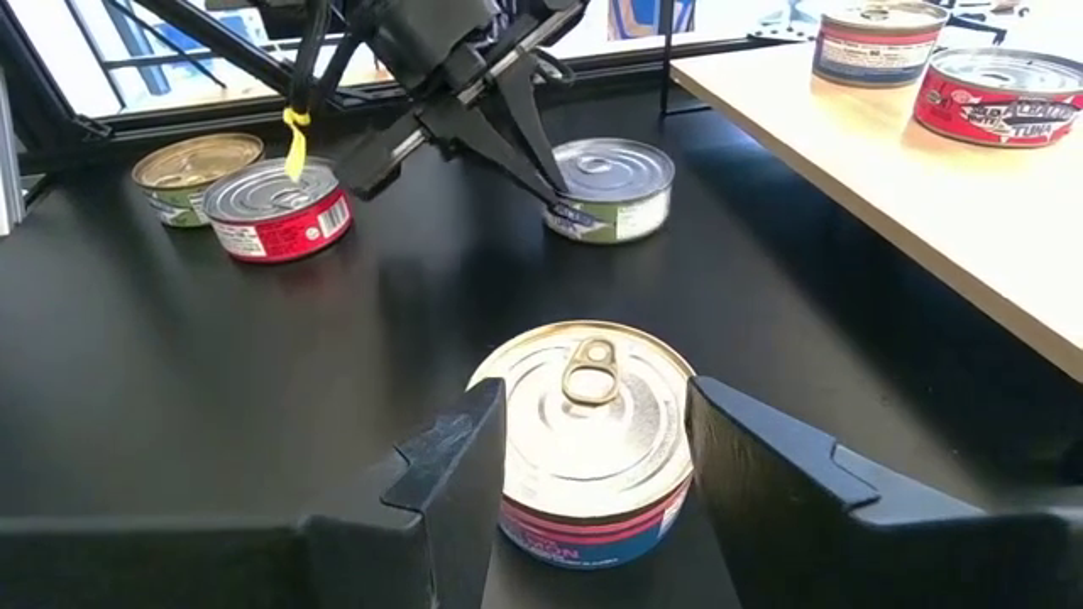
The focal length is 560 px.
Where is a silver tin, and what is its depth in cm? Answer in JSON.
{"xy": [254, 197], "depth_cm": 33.7}
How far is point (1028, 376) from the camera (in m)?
0.249
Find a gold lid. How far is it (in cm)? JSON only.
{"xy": [190, 163], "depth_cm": 38.1}
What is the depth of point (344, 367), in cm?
26.8
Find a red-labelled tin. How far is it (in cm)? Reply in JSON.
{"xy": [999, 95], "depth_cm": 30.4}
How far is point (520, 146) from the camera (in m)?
0.318
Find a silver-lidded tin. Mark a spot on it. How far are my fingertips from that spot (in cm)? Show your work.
Where the fingertips would meet: pixel (608, 402), depth ≈ 10.9 cm
Silver-lidded tin: pixel (618, 171), depth ≈ 35.2 cm
Forward = object depth - fingertip depth = 35.2 - 10.9 = 24.3 cm
Right of the fingertips ≈ 3.0 cm
Down from the fingertips ≈ -10.5 cm
Straight-line distance = √(forward² + right² + down²) = √(24.3² + 3.0² + (-10.5)²) = 26.6 cm
